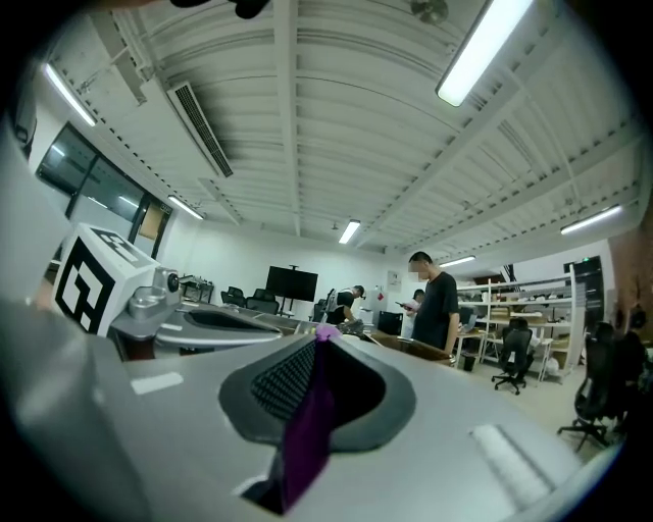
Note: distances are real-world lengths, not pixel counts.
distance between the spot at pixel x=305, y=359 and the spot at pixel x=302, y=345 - 1 centimeter.
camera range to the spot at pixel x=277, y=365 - 6 centimeters.
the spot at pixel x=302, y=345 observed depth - 9 centimeters.
